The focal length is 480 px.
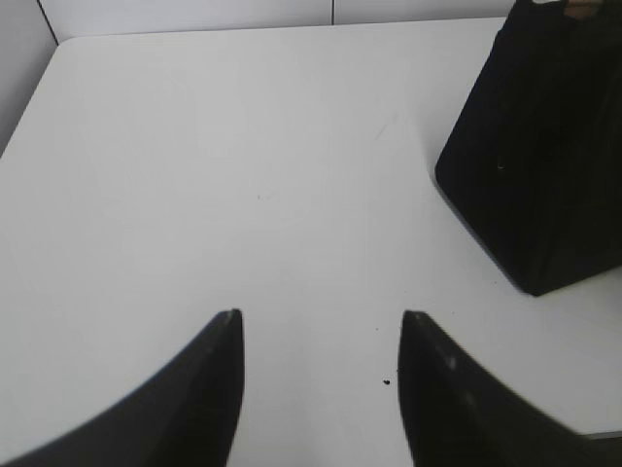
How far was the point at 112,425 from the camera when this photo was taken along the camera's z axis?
0.071 metres

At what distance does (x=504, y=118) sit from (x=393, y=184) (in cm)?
13.5

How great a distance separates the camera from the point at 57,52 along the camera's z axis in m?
0.674

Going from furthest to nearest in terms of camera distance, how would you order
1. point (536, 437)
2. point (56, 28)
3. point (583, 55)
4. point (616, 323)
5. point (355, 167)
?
point (56, 28) → point (355, 167) → point (616, 323) → point (583, 55) → point (536, 437)

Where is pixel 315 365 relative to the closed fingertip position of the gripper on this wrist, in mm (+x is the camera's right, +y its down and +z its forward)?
(1, 84, 254)

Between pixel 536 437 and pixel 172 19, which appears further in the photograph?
pixel 172 19

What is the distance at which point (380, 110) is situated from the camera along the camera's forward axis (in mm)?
579

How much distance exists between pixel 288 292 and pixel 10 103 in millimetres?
441

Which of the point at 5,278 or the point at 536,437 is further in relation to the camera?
the point at 5,278

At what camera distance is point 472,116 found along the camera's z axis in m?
0.425

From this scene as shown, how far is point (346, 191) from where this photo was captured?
0.490 m

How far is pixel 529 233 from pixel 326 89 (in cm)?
32.1

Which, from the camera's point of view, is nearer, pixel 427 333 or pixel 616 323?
pixel 427 333

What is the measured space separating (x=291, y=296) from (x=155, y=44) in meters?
0.466

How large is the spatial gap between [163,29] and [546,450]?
2.481 feet

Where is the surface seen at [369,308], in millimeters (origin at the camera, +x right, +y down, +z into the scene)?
(49, 77, 403)

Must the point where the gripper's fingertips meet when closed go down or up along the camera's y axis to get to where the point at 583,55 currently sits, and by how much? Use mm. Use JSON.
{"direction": "up", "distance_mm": 138}

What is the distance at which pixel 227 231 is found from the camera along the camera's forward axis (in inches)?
17.92

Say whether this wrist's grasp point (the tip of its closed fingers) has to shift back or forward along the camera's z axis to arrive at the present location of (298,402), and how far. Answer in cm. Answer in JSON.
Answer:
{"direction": "forward", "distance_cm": 23.6}

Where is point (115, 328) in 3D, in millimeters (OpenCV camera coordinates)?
(-158, 89, 389)

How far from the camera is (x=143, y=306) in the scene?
0.402 metres

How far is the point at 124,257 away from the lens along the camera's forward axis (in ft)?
1.429

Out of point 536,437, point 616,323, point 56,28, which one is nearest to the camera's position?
point 536,437

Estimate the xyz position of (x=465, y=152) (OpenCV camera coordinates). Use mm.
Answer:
(143, -61, 446)

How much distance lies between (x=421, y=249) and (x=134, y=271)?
259 mm

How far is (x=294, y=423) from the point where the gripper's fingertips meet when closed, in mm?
255

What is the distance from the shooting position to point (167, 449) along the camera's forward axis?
0.065 meters
